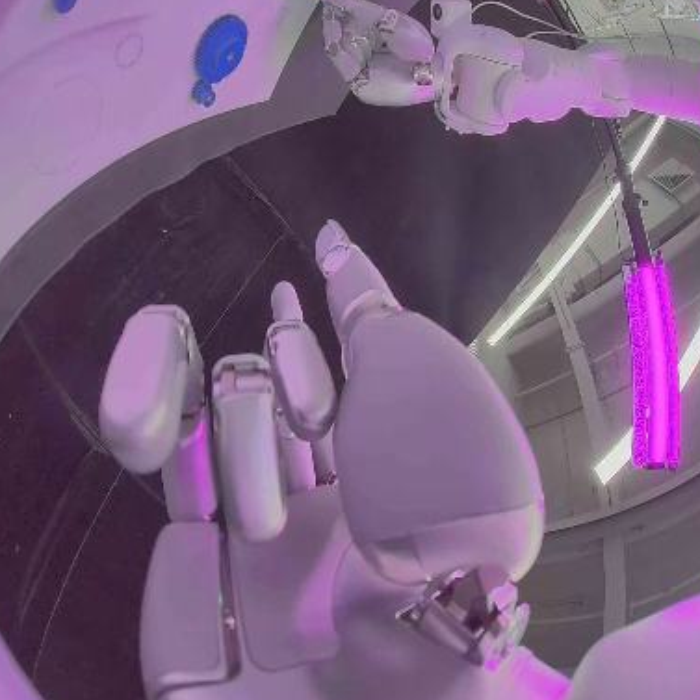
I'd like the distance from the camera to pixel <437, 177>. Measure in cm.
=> Around 94.8 cm.
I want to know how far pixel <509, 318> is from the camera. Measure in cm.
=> The depth is 222.7 cm.
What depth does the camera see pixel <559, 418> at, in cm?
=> It's about 208.6 cm away.
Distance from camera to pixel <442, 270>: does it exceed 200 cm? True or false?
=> false
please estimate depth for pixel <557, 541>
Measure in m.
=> Somewhere near 1.071 m.
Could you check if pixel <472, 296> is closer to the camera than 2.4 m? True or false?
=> true
